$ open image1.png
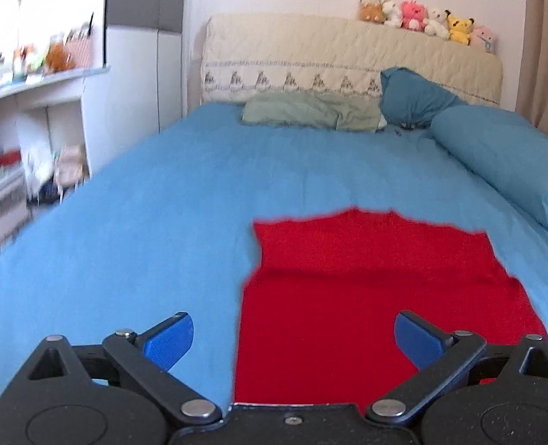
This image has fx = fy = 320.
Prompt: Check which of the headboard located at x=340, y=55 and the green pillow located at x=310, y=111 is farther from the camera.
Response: the headboard

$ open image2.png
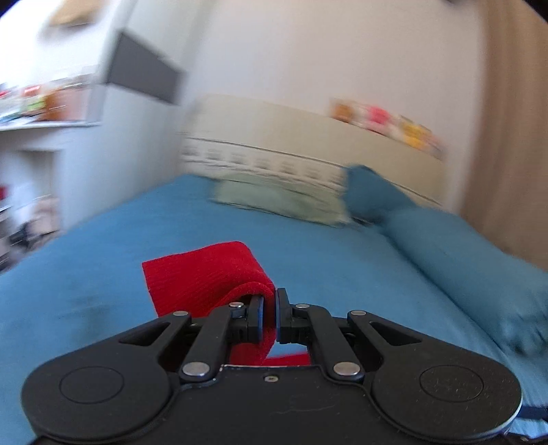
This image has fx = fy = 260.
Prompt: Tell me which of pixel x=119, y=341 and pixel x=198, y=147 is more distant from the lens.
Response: pixel x=198, y=147

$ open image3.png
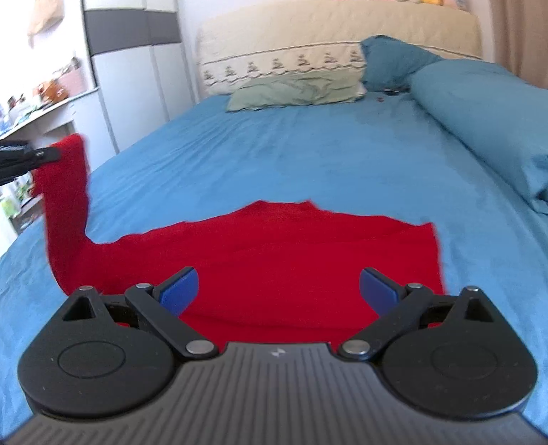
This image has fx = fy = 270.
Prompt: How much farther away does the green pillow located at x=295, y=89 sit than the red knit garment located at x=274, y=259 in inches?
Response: 29.5 inches

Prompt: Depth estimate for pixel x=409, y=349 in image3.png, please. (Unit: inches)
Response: 2.1 inches

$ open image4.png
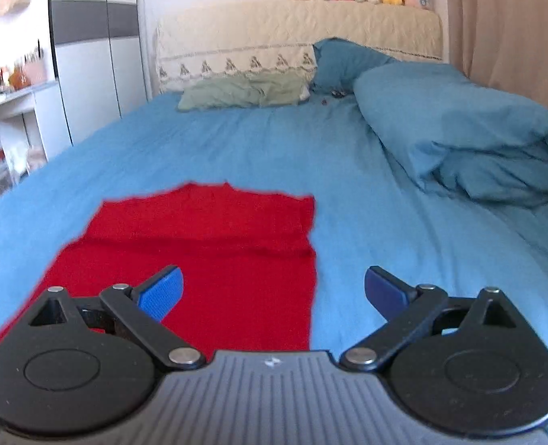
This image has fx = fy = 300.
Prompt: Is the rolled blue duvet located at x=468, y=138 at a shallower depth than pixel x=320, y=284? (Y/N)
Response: N

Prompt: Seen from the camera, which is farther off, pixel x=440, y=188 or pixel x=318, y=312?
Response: pixel x=440, y=188

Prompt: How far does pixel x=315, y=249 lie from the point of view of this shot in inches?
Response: 18.9 inches

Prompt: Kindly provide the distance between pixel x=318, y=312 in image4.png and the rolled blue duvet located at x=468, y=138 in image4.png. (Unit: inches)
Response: 19.0 inches

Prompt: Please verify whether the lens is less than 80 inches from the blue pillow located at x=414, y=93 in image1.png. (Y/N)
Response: Y

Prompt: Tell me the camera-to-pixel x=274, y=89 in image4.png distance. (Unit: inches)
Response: 52.5 inches

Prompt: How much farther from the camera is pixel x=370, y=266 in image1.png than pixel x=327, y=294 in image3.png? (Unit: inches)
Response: 7.1 inches

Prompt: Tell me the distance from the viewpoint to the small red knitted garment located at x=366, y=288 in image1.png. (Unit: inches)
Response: 16.7 inches

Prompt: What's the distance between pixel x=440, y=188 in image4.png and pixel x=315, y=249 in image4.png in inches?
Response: 13.0 inches

